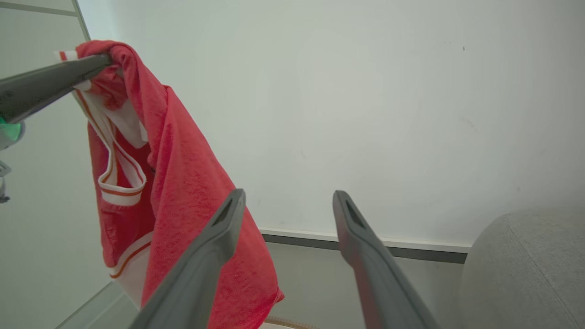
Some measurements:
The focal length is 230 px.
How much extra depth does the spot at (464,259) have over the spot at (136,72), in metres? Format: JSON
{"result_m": 0.489}

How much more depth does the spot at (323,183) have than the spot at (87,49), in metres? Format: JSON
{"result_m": 0.546}

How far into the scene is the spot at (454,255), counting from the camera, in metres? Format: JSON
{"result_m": 0.656}

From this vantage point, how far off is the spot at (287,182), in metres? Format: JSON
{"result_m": 0.763}

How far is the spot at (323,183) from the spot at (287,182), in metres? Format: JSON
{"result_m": 0.124}

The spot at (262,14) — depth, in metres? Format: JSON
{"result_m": 0.568}

